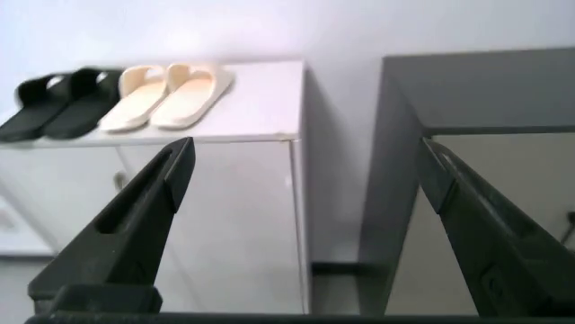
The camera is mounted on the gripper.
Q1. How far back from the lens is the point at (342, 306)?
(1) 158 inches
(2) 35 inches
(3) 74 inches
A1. 2

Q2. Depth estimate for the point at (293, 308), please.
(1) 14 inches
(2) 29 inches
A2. 2

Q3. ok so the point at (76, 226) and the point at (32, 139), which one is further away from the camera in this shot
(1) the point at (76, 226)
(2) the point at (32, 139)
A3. 1

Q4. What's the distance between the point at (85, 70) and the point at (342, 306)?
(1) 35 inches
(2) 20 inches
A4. 1

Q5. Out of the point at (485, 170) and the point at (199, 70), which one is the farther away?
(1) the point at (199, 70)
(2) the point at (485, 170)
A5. 1

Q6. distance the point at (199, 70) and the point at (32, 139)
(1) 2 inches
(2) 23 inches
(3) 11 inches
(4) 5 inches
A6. 3

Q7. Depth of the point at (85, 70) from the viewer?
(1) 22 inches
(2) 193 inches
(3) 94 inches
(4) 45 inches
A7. 1

